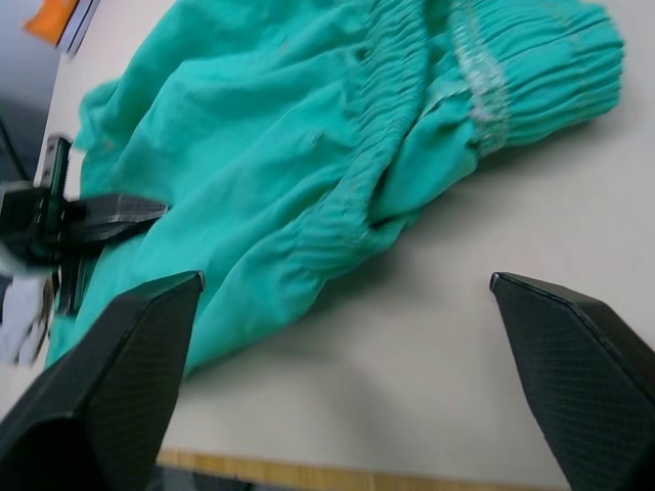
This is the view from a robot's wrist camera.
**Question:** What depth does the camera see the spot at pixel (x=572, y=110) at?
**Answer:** 0.092 m

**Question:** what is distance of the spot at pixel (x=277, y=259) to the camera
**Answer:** 0.112 m

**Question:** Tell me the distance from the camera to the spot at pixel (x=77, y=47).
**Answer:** 0.679 m

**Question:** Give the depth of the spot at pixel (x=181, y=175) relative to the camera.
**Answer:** 0.199 m

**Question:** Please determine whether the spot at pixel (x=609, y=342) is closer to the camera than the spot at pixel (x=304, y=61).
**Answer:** yes

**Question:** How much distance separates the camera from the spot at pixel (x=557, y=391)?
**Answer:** 0.075 m

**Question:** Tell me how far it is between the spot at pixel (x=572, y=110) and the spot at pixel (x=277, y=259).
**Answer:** 0.082 m

